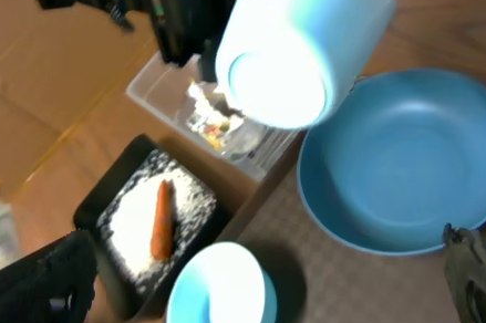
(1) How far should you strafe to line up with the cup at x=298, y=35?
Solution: right: 14mm
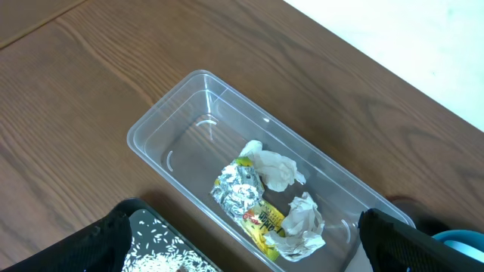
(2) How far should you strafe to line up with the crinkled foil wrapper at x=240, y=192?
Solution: left: 3mm
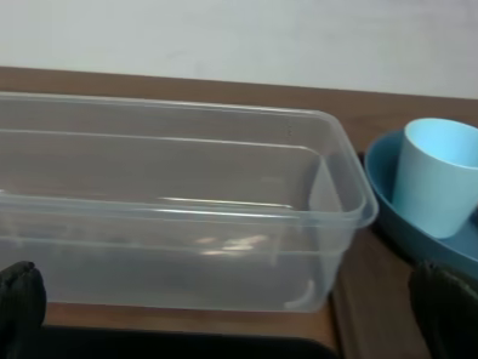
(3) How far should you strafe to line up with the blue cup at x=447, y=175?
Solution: right: 164mm
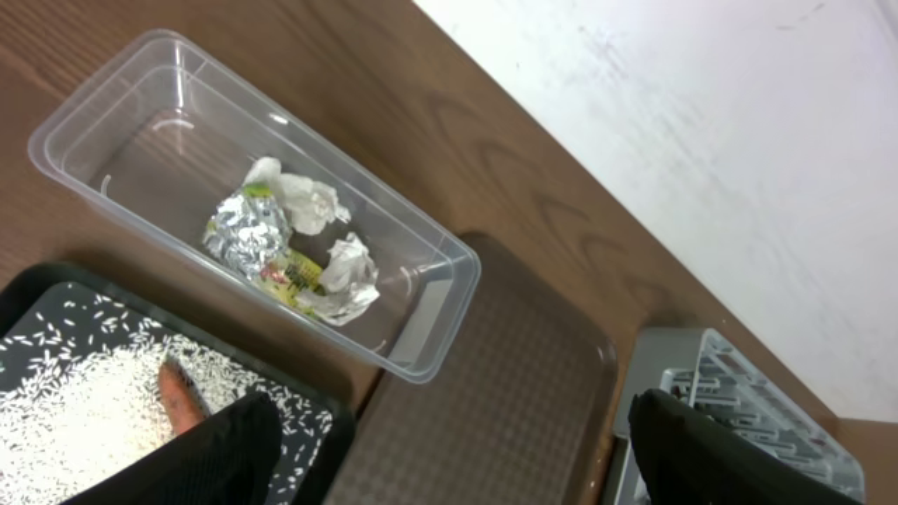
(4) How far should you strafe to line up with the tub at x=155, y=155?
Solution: left: 256mm
